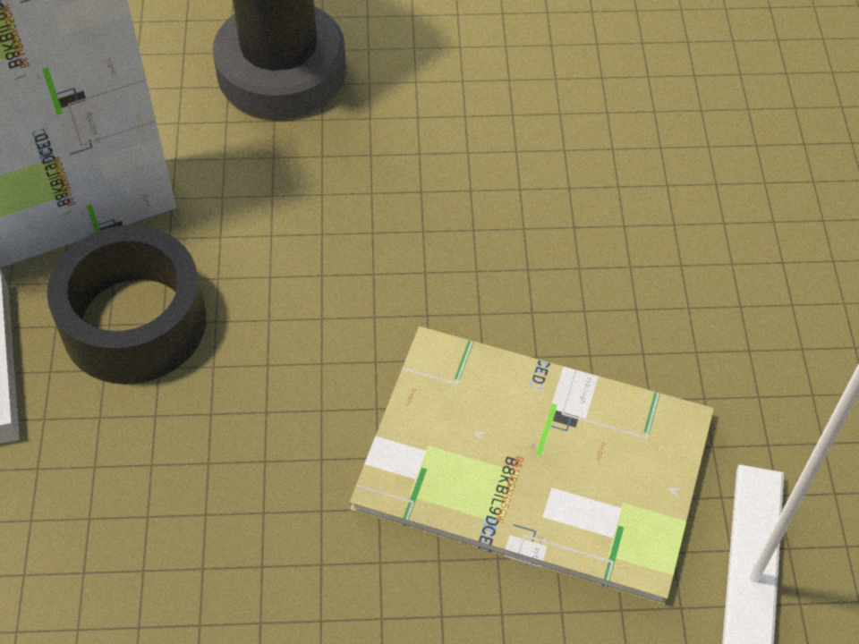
[request] Estimate, in the real 3D scene, the distance from the spot at pixel x=135, y=0 to the spot at pixel x=420, y=580. In metres, please. Leave out the unit.
[reply] 0.581
[request] The book @ x=536, y=463: more than 0.4 meters from the lens or not? True or false?
[reply] true
[request] Depth estimate for the spot at pixel x=526, y=604, please. In metres, please. Leave out the unit.
[reply] 0.874
[request] For this image, determine the depth of the spot at pixel x=135, y=0. In metres, please. Leave out the unit.
[reply] 1.169
[request] I need to know: is the spot at pixel x=420, y=580 nearer the camera than the spot at pixel x=552, y=82 is? True or false?
[reply] true
